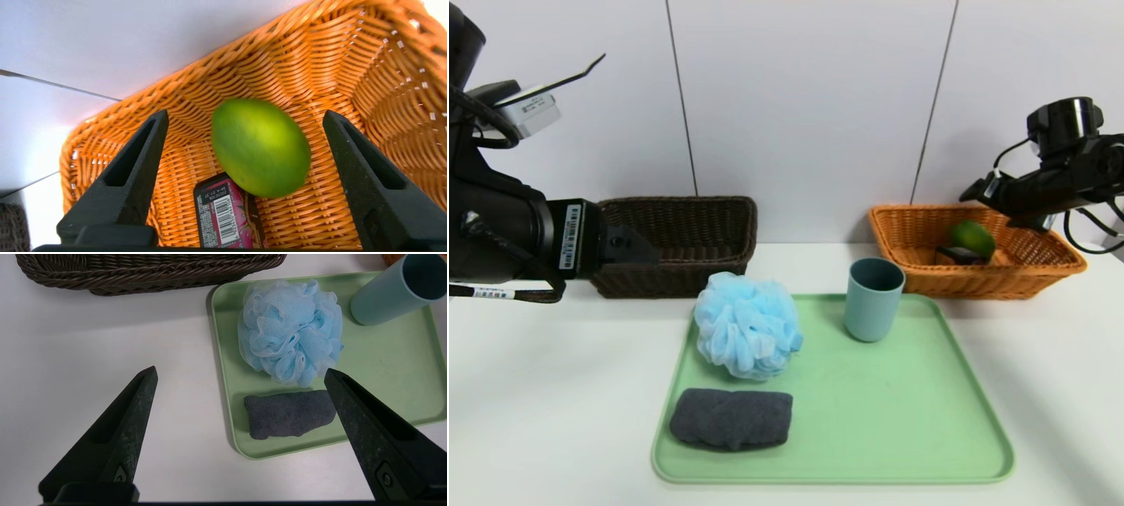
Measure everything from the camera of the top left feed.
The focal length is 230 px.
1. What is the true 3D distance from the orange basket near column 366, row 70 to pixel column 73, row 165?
around 10.3 in
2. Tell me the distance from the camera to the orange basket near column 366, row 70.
around 6.4 in
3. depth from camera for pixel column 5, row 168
around 10.5 in
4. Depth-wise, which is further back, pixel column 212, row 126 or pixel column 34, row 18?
pixel column 212, row 126
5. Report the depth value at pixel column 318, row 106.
around 7.9 in
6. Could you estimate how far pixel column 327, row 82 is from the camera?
around 7.5 in
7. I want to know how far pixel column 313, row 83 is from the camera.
around 7.5 in
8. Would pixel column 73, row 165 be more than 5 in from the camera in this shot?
yes
